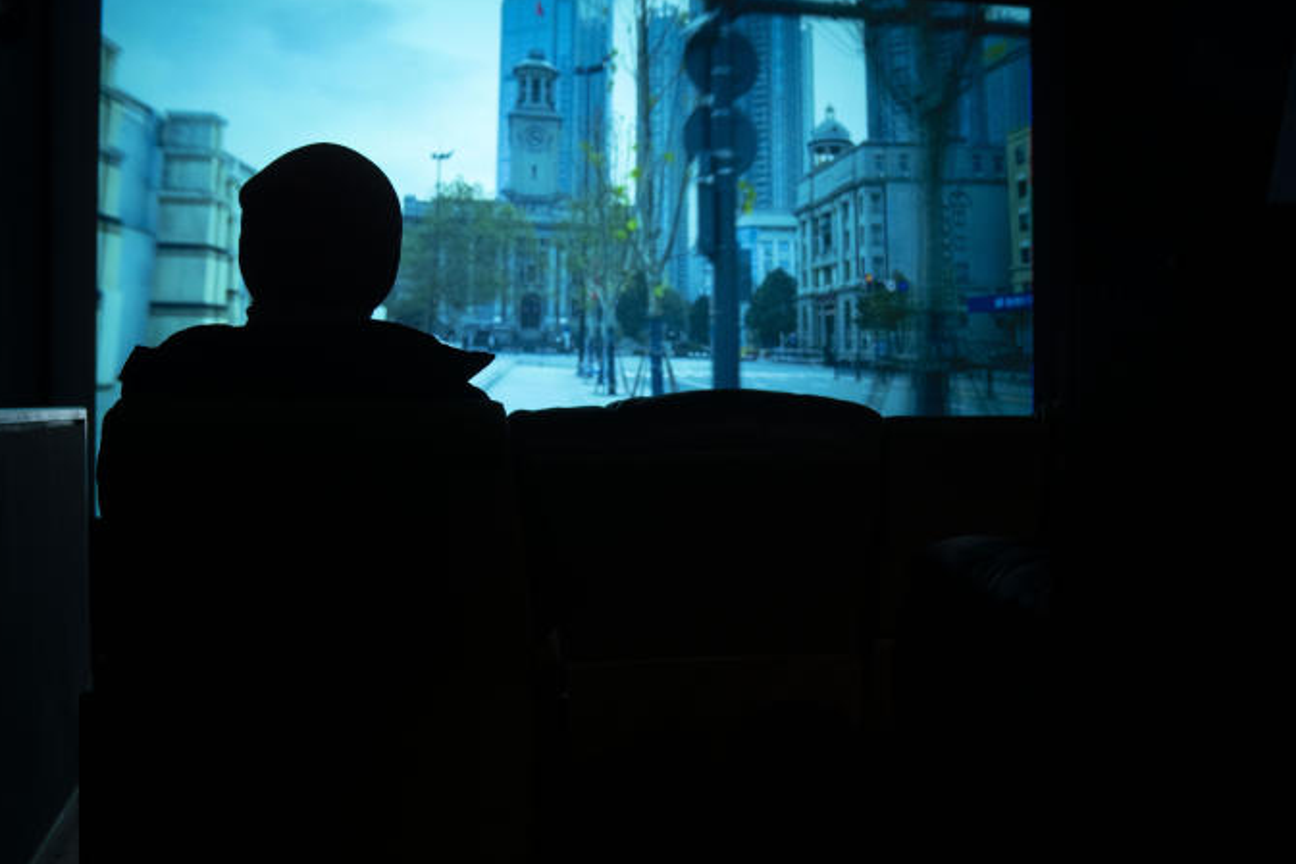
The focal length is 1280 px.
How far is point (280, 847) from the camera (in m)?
1.633
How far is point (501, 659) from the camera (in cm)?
166.4
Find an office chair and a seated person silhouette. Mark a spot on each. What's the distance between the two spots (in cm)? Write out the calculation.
Office chair: at (311, 701), depth ≈ 162.7 cm
Seated person silhouette: at (289, 439), depth ≈ 155.8 cm
Gap across the image ≈ 33.1 cm
Depth gap = 162.7 - 155.8 = 6.9 cm
Total distance = sqrt(gap across the image^2 + depth gap^2) = sqrt(33.1^2 + 6.9^2) = 33.8 cm
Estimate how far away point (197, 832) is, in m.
1.614
